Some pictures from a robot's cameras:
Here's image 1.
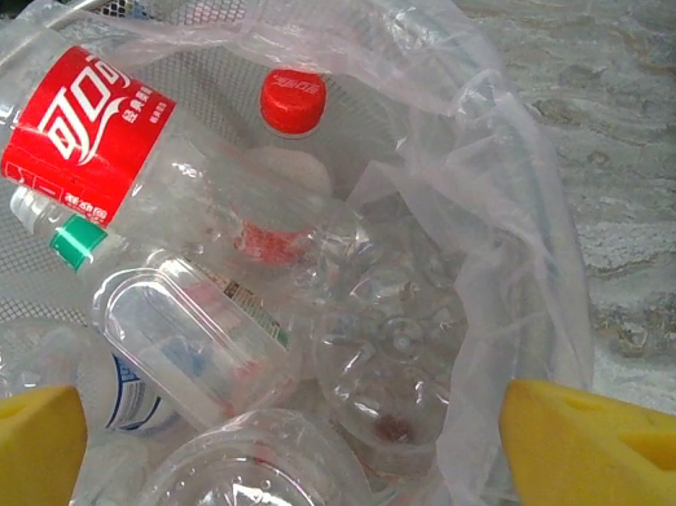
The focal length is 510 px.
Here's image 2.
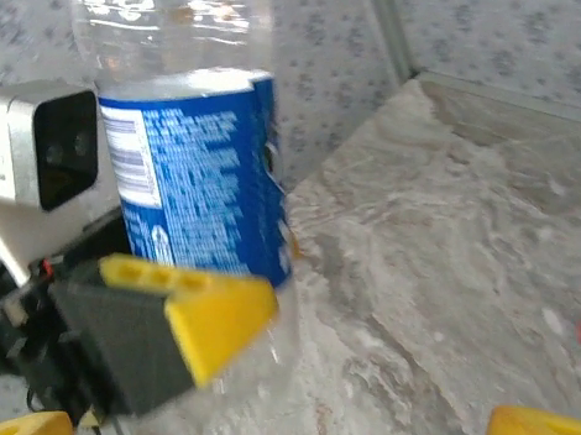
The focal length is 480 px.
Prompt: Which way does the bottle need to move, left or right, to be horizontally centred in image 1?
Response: Right

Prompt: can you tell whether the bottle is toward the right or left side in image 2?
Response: Left

